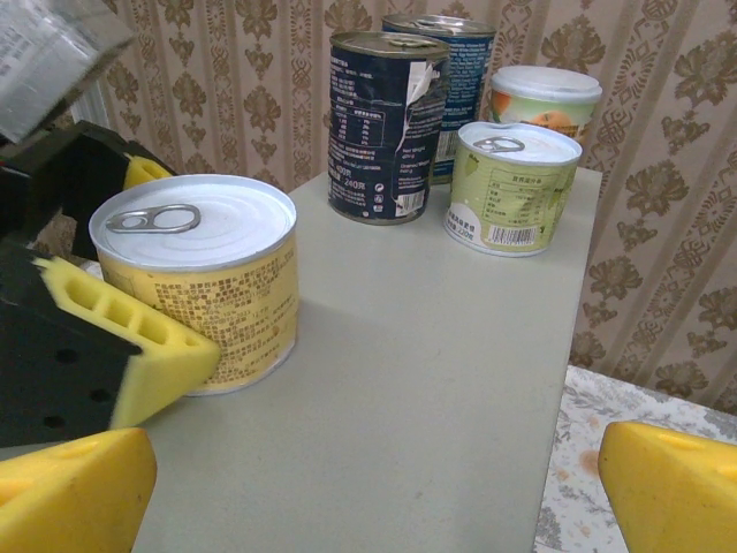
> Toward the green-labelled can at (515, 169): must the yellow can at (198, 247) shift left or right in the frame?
Right.
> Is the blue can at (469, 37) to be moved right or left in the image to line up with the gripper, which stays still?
Left.
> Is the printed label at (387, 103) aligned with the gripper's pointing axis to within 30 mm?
No.
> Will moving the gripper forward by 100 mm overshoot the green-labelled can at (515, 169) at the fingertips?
No.
